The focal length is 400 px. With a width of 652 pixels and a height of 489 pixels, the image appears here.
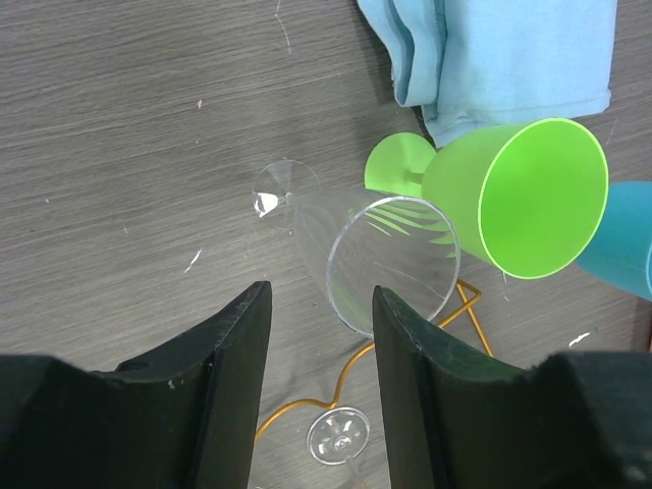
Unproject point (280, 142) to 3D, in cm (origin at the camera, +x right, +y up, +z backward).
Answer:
(-3.7, 8.4, -32.4)

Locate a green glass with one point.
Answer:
[514, 194]

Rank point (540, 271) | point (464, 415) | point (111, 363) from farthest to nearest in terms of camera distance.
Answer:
point (111, 363) > point (540, 271) > point (464, 415)

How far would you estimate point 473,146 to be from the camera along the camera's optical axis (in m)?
0.217

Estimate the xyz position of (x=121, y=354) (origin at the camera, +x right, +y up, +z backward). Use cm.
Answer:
(-17.1, -9.0, -33.2)

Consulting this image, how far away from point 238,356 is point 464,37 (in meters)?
0.293

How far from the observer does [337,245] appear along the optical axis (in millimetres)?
138

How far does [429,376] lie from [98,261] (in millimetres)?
306

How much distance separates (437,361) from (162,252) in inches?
11.33

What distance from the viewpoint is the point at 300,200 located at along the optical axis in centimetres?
34.0

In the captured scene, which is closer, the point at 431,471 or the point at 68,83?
the point at 431,471

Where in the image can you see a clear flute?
(379, 253)

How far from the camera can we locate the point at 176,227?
0.319 metres

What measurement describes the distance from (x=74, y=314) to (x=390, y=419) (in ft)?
0.967

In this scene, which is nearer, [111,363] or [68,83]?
[68,83]

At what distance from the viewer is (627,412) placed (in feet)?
0.105

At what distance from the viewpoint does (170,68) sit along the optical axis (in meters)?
0.289

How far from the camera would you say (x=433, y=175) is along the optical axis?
24.8 cm

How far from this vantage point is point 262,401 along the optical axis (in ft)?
1.246
